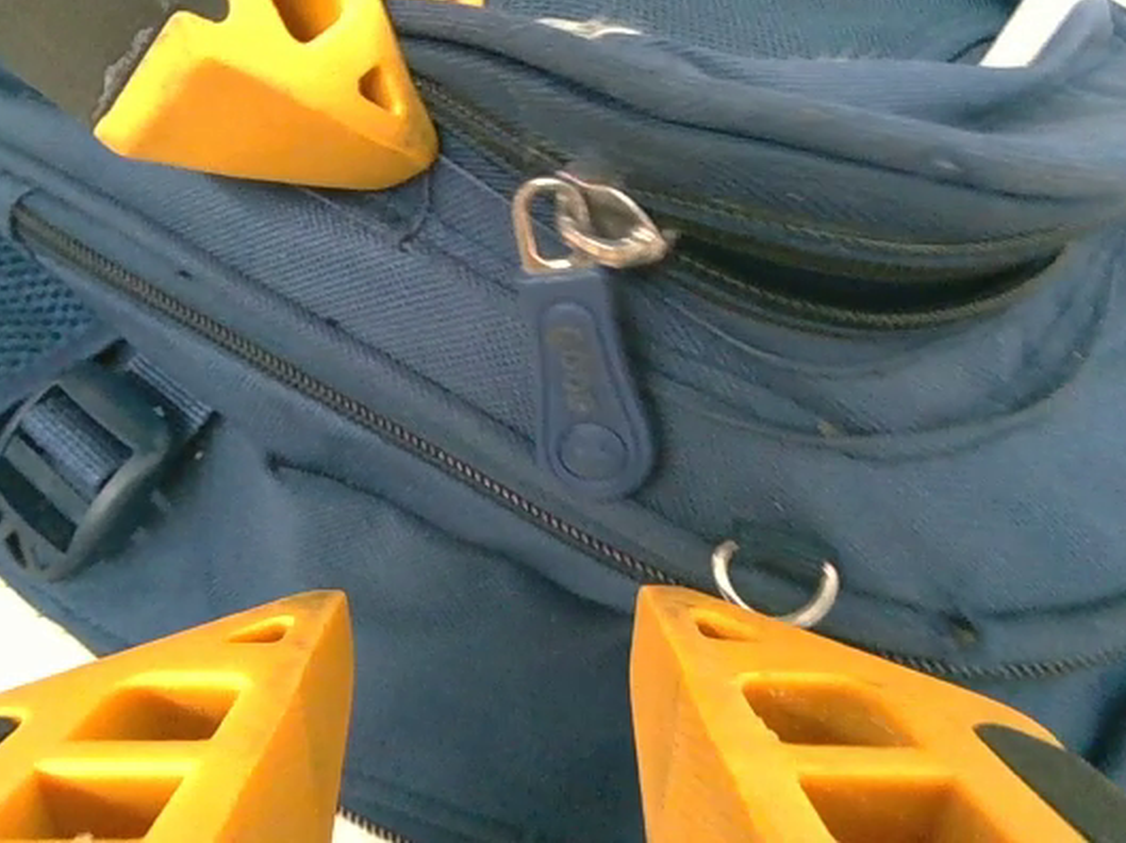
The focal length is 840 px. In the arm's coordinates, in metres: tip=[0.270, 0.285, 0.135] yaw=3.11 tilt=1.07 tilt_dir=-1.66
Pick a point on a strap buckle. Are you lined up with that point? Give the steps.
Strap buckle: at (79, 460)
Going straight down, the gripper lands at: (462, 715)
Error right in the picture ≈ -0.073 m
Error up in the picture ≈ 0.042 m
Picture right, in the arm's axes = (cos(yaw), sin(yaw)) = (cos(3.11), sin(3.11)) = (-1.000, 0.032)
Picture up, in the arm's axes = (-sin(yaw), cos(yaw)) = (-0.032, -1.000)
Move = error right * picture right + error up * picture up = -0.073 * (-1.000, 0.032) + 0.042 * (-0.032, -1.000) = (0.072, -0.044) m
Goal = tip + move = (0.270, 0.285) + (0.072, -0.044) = (0.342, 0.241) m
Distance to move = sqrt(0.072^2 + (-0.044)^2) = 0.084 m
Lined up (within 0.02 m)? 0.084 >= 0.02, so no
